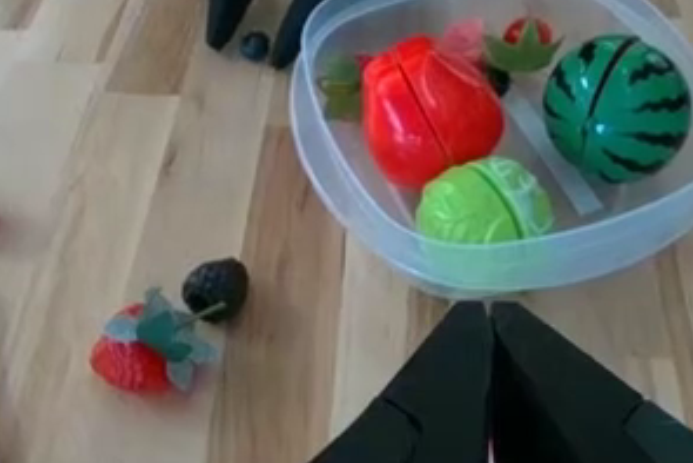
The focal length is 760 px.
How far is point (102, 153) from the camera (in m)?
0.353
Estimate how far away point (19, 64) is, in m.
0.387
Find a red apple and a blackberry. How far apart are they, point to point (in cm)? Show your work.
Red apple: pixel (431, 106), depth ≈ 30.5 cm
Blackberry: pixel (217, 285), depth ≈ 29.4 cm
Difference across the image ≈ 10.8 cm
Depth difference = 30.5 - 29.4 = 1.1 cm
Total distance = √(difference across the image² + depth difference²) = √(10.8² + 1.1²) = 10.9 cm
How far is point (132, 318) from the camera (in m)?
0.279
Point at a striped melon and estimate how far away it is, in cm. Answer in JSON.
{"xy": [619, 106], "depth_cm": 30.1}
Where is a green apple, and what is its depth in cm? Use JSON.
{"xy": [485, 200], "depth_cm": 28.6}
